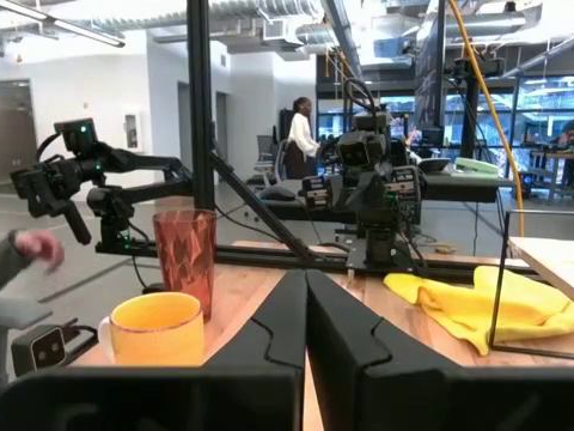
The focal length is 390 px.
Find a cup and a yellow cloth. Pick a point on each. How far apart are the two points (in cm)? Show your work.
Cup: at (185, 226), depth ≈ 52.2 cm
Yellow cloth: at (539, 313), depth ≈ 52.4 cm
Difference in the image plane ≈ 49.4 cm
Depth difference = 52.4 - 52.2 = 0.2 cm
Distance = √(difference in the image plane² + depth difference²) = √(49.4² + 0.2²) = 49.4 cm
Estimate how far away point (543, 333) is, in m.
0.503
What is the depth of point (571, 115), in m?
4.906
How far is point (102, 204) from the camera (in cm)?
88.5
